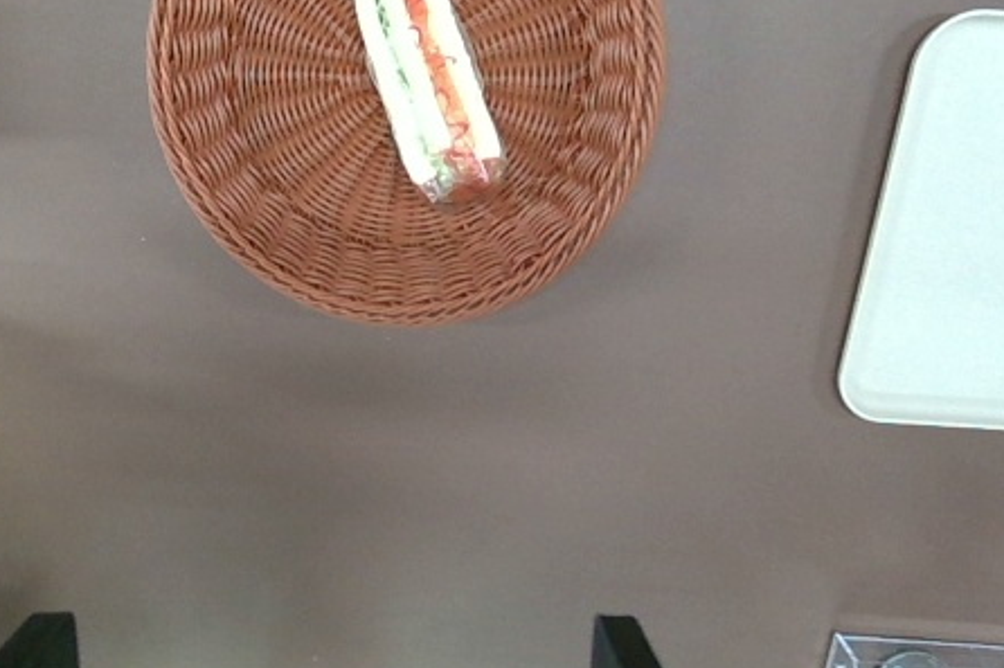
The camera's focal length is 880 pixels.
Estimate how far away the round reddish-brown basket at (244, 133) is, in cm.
49.7
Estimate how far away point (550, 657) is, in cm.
68.2
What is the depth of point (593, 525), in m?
0.642
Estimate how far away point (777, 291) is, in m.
0.578
